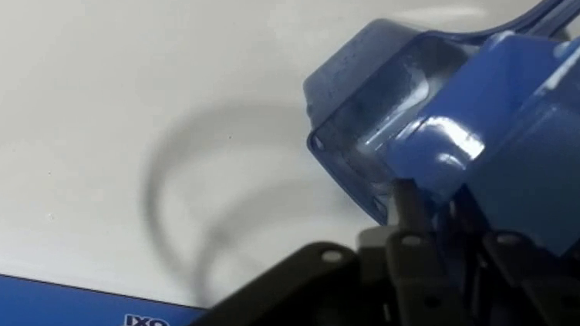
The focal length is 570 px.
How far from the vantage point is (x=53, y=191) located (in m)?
0.280

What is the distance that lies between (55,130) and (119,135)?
0.028 m

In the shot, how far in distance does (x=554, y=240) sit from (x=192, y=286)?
0.676ft

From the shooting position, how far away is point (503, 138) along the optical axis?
6.20 inches

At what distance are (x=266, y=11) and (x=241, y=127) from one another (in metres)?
0.059

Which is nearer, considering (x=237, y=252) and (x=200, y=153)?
(x=200, y=153)

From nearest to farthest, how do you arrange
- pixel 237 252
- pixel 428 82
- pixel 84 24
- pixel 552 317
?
pixel 552 317 < pixel 428 82 < pixel 84 24 < pixel 237 252

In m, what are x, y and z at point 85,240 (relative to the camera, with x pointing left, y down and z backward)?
(0.102, 0.039, -0.294)

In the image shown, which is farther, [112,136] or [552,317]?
[112,136]

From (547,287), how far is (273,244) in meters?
0.226

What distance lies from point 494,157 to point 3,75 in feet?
0.684

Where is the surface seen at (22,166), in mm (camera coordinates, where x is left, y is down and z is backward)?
(123, 2, -272)

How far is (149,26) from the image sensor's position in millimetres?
256

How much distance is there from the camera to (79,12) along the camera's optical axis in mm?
249

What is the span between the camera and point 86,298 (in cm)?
29.9

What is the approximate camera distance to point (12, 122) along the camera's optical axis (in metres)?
0.263

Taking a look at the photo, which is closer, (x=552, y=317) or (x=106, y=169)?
(x=552, y=317)

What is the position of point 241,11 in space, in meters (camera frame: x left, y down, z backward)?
(0.022, -0.070, -0.261)

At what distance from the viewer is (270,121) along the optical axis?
0.286 meters

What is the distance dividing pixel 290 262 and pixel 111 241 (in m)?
0.200

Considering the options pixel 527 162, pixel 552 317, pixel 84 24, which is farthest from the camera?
pixel 84 24

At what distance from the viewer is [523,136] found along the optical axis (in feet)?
0.522

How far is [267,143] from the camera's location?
0.955ft
